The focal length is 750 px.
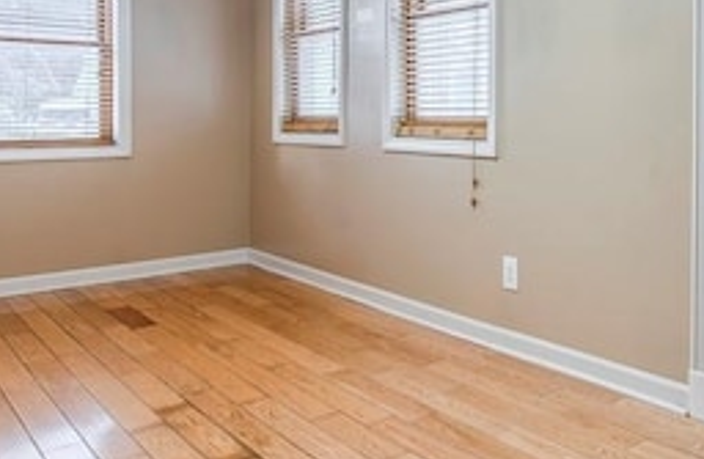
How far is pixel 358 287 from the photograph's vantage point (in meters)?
4.47

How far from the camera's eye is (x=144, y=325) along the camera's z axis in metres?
4.26

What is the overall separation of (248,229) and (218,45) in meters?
1.31

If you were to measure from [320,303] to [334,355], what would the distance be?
0.96m

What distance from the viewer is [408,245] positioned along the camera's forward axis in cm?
403

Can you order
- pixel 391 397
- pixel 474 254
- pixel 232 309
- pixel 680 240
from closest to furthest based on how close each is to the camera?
pixel 680 240 → pixel 391 397 → pixel 474 254 → pixel 232 309

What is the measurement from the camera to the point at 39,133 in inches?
201

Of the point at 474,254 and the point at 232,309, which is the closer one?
the point at 474,254

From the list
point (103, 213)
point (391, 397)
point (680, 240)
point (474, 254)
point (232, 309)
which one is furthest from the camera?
point (103, 213)

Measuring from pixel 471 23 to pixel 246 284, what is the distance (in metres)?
2.35

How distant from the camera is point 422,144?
3842 mm

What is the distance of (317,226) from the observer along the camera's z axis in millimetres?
4869

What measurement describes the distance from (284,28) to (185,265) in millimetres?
1714

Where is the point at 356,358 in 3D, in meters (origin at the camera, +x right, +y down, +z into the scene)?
(0.06, 0.54, 3.47)

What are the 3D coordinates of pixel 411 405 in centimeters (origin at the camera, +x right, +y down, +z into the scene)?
(24, 63, 289)

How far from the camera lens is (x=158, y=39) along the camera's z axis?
529 cm

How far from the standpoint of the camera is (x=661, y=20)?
8.03ft

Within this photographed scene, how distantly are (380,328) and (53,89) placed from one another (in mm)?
2622

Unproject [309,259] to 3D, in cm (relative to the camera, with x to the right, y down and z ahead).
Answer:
(-21, 17, 499)

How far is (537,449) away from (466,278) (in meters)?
1.28

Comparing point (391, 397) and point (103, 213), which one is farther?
point (103, 213)

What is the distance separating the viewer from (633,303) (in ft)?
8.92

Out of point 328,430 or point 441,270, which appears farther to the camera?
point 441,270
